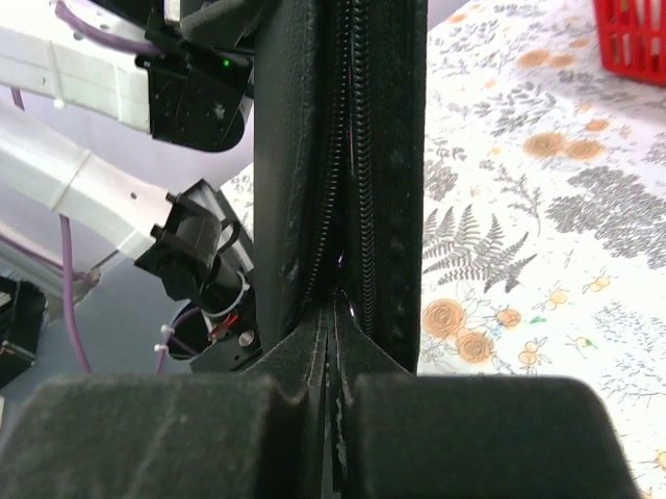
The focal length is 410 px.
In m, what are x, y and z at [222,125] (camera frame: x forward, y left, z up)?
(0.276, 0.075, 0.087)

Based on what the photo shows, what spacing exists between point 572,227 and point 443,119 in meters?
0.250

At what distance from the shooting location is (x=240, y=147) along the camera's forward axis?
737mm

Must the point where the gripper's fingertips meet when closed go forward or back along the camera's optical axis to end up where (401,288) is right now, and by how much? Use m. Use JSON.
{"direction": "back", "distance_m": 0.032}

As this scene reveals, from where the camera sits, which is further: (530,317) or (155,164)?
(155,164)

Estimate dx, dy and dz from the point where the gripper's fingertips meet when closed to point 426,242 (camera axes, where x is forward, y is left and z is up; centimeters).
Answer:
(29.4, -10.2, 3.1)

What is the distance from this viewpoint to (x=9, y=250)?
0.615 m

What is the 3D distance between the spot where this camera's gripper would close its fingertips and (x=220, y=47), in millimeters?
112

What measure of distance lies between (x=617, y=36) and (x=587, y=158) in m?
0.136

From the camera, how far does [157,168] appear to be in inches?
27.27

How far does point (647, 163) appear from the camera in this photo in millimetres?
383

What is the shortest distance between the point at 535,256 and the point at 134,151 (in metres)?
0.606

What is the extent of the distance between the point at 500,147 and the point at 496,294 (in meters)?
0.202

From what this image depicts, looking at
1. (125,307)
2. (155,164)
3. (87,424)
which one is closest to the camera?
(87,424)

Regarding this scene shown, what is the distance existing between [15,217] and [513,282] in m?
0.708

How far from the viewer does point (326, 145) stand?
0.092 m

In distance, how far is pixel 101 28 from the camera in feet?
0.844

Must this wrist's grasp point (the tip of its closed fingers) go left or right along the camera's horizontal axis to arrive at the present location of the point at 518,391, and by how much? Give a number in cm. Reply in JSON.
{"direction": "right", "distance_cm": 1.7}

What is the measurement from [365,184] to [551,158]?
0.424m

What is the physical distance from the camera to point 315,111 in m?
0.089

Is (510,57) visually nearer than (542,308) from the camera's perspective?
No

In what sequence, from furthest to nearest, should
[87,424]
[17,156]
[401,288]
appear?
[17,156] > [401,288] > [87,424]

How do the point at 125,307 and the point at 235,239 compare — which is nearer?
the point at 235,239

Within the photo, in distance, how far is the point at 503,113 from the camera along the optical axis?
1.679ft

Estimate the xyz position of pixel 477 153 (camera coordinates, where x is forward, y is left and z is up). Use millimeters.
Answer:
(490, -173, 121)

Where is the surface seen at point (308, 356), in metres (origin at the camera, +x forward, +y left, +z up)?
(0.091, 0.006, -0.023)

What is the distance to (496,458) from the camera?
30 mm
